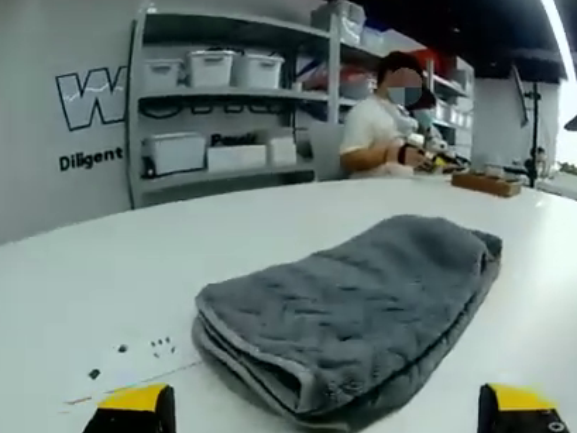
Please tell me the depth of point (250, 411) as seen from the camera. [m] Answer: Around 0.145 meters.
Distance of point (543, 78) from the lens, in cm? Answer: Its depth is about 369.8 centimeters.
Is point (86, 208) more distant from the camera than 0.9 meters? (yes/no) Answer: Yes
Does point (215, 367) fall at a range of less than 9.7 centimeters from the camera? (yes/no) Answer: No
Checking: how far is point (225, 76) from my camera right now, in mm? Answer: Approximately 1771 millimeters.
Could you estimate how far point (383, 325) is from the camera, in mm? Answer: The depth is 183 millimeters.
